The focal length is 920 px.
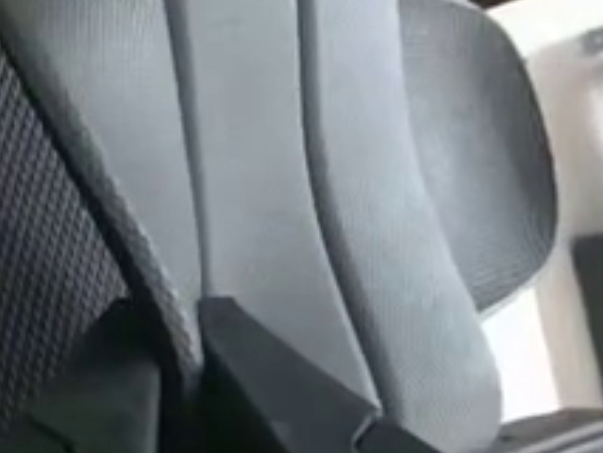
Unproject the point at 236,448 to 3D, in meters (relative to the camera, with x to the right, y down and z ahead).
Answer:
(-0.006, 0.020, 0.083)

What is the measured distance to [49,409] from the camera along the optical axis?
0.074 metres

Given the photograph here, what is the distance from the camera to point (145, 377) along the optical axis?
83mm

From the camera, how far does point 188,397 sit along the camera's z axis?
0.304 ft

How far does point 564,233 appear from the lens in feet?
8.845

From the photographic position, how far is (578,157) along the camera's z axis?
284.9 cm

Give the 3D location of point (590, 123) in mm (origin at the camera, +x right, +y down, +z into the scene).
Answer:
(835, -314, 2960)

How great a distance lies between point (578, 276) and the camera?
2.685 m

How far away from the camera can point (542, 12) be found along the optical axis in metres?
2.864

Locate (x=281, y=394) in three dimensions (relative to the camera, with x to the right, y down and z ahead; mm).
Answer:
(-2, 14, 81)

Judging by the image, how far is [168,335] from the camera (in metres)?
0.094

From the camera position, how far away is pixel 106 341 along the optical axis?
9.0 centimetres
